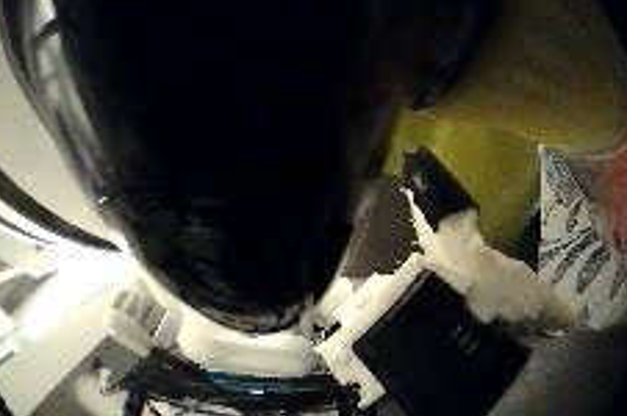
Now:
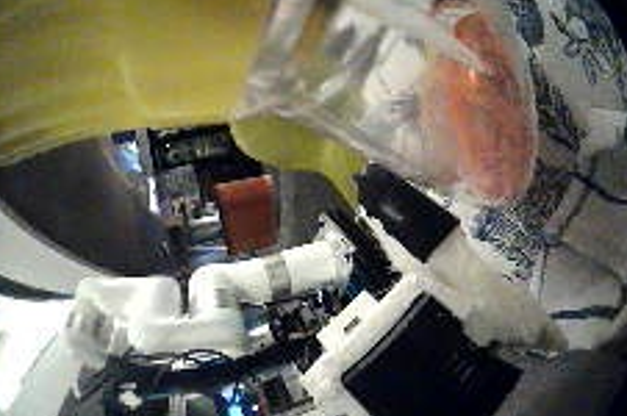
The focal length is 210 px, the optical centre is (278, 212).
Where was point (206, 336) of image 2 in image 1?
[269, 365]
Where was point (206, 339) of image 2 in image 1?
[268, 367]
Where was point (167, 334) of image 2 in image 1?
[225, 352]
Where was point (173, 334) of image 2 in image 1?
[231, 353]
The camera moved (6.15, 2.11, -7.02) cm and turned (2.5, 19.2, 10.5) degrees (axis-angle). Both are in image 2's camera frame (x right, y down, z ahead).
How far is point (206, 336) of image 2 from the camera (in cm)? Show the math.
Same point in image 1: (269, 365)
Lens distortion: too large to triangulate
Depth by eye ≈ 28.5 cm
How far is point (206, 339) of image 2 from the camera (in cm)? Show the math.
Same point in image 1: (268, 367)
Lens distortion: too large to triangulate
Depth by eye ≈ 28.5 cm
